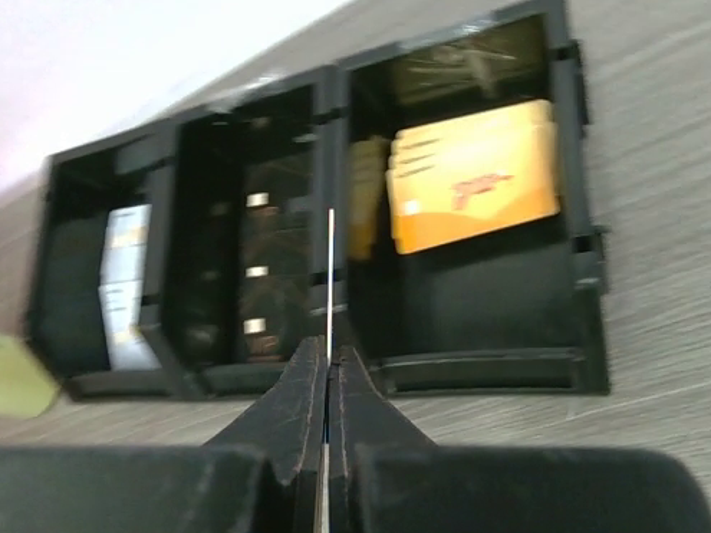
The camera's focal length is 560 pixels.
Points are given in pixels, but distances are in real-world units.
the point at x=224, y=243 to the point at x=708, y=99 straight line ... 29 centimetres
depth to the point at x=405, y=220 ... 32 centimetres
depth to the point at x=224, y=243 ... 38 centimetres
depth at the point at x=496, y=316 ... 31 centimetres
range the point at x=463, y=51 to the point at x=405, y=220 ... 9 centimetres
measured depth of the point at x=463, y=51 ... 29 centimetres
